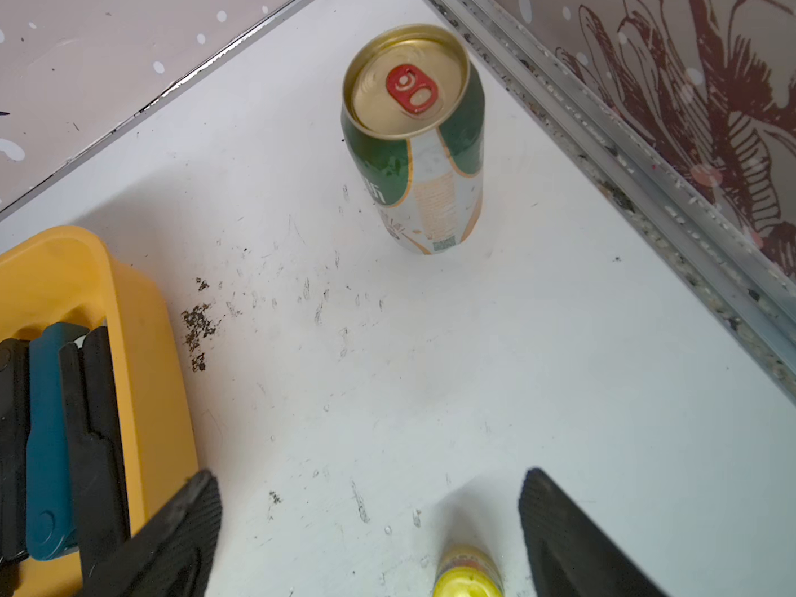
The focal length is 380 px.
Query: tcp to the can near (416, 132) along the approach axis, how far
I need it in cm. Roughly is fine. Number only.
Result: 9
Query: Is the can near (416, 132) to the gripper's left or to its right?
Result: right
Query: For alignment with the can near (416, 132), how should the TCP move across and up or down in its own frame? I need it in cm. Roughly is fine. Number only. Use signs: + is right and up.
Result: [2, 7]
